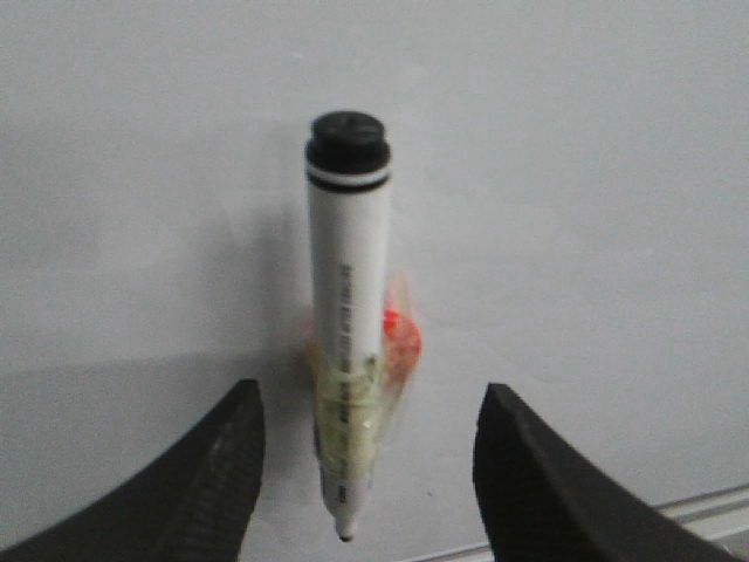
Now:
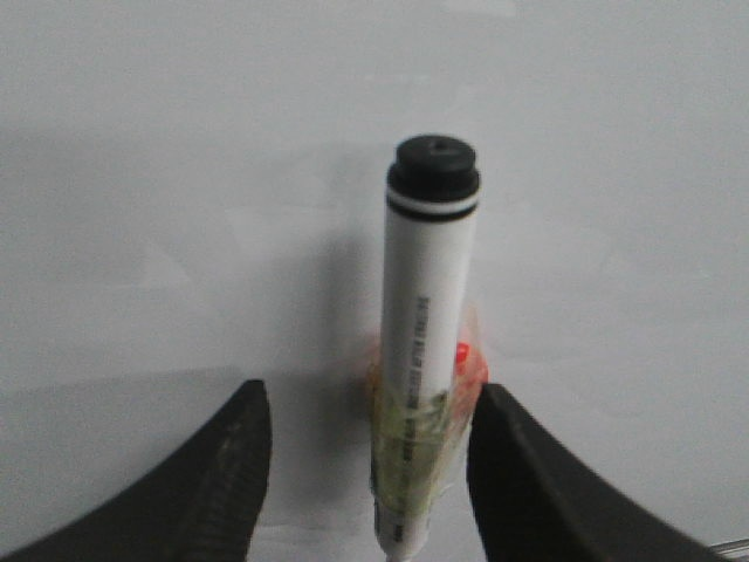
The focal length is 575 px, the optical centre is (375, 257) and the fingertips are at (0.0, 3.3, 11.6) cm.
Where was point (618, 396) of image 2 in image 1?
[552, 365]
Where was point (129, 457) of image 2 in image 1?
[88, 442]
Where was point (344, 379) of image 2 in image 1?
[284, 351]
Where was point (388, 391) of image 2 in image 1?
[323, 358]
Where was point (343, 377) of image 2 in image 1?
[282, 349]
